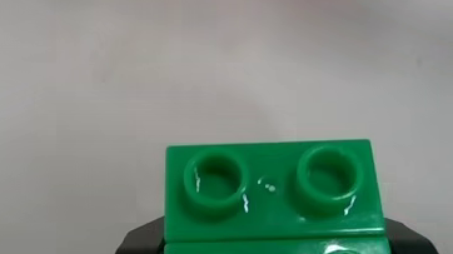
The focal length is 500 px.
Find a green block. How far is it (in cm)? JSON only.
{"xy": [275, 190], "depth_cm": 7.8}
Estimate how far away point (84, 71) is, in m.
0.128
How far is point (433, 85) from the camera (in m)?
0.129
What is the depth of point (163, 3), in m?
0.140
